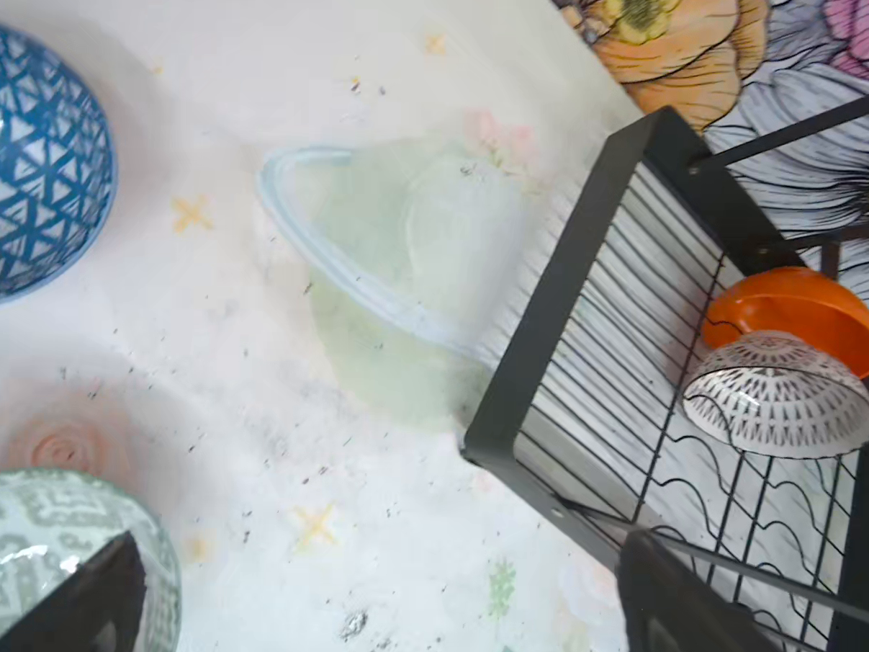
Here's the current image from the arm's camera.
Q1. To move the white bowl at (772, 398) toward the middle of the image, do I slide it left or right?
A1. left

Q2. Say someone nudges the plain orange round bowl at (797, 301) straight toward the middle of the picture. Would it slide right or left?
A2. left

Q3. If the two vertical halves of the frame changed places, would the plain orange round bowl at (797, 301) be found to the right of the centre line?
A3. no

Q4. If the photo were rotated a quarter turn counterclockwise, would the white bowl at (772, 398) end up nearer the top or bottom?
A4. top

